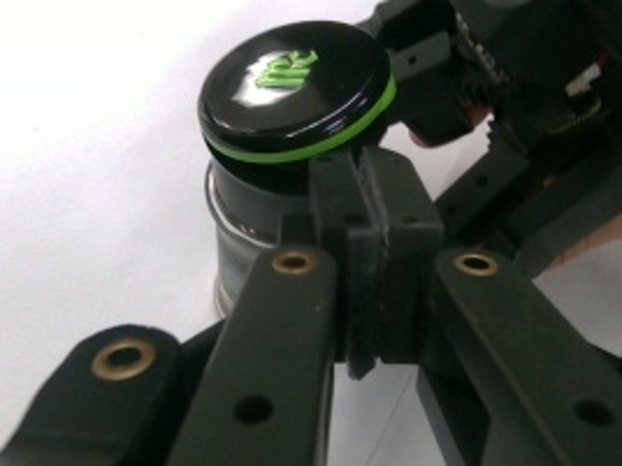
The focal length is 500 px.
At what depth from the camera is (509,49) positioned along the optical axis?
0.308ft

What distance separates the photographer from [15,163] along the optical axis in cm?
21.8

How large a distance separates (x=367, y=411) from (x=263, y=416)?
0.138 meters

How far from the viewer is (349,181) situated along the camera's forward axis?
0.296 feet

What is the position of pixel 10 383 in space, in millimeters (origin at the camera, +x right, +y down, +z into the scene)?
(-103, 52, 172)

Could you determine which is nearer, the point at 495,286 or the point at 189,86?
the point at 495,286

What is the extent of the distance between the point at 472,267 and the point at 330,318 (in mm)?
28

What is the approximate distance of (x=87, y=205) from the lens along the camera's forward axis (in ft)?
0.695

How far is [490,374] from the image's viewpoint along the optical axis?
60 mm

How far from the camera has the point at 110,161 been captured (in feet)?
0.737

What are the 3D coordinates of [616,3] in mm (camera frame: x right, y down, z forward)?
(50, -38, 82)

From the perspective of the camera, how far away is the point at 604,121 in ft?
0.363

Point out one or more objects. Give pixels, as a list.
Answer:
- green ring (293, 154)

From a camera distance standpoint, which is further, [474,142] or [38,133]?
[474,142]

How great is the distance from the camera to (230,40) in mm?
274

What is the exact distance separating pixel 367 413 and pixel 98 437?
14.3 cm

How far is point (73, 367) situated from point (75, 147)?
0.190m
